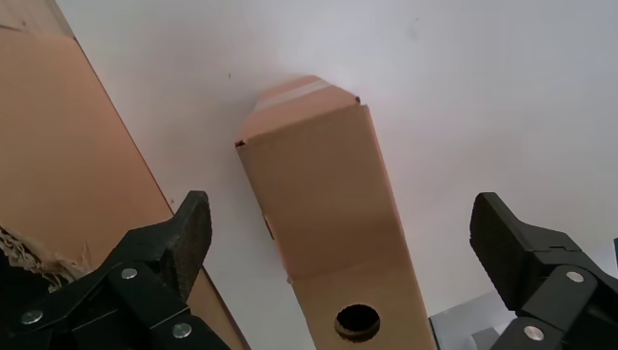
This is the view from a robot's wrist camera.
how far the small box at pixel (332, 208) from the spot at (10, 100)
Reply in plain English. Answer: Estimated: 213 millimetres.
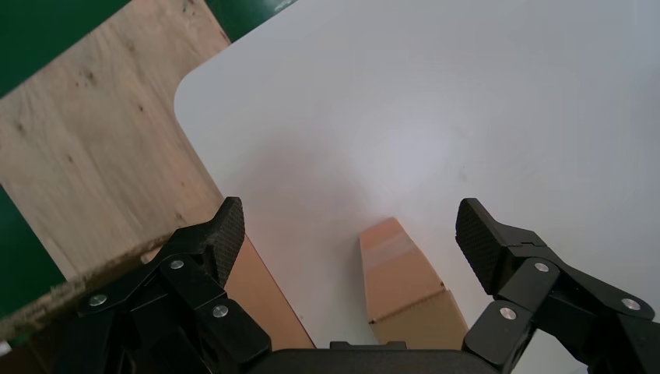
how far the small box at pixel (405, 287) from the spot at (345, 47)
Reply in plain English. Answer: Estimated: 301 millimetres.
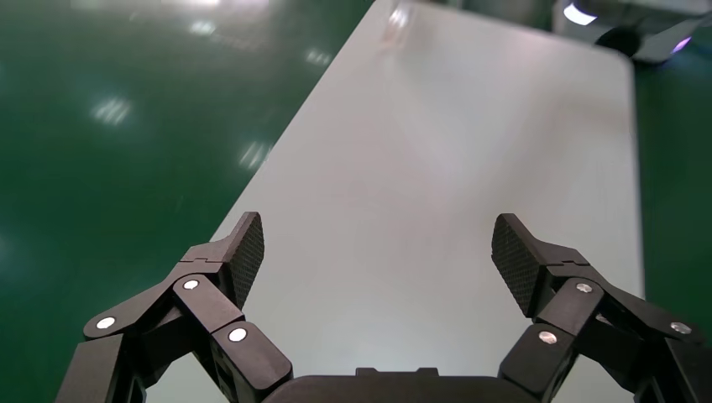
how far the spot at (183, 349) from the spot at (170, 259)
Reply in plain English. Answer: Estimated: 408 millimetres.
